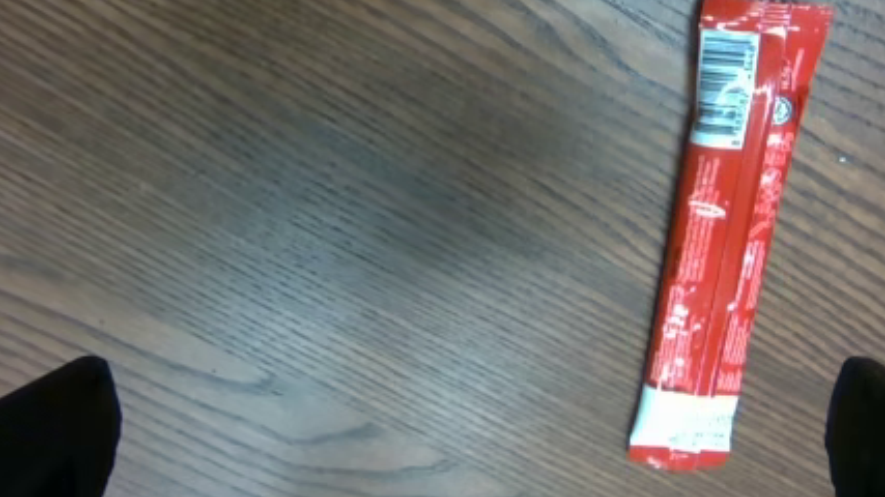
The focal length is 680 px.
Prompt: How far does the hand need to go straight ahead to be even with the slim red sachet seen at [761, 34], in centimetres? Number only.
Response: 11.3

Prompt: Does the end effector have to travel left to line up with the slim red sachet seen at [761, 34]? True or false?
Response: false

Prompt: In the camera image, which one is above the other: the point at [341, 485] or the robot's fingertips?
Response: the robot's fingertips

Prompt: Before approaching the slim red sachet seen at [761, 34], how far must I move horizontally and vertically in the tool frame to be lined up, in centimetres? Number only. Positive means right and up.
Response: (8.4, 2.1)

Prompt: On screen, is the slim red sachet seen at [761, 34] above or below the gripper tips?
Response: above

